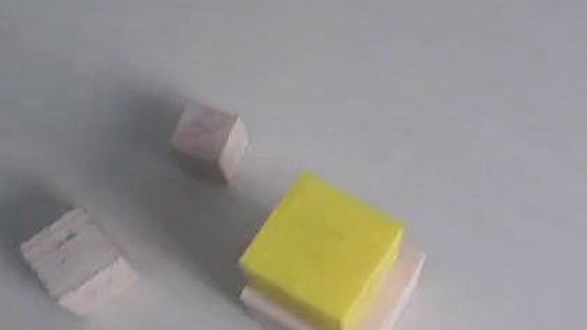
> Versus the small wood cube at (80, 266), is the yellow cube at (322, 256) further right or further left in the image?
Right.
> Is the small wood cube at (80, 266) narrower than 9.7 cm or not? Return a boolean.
True
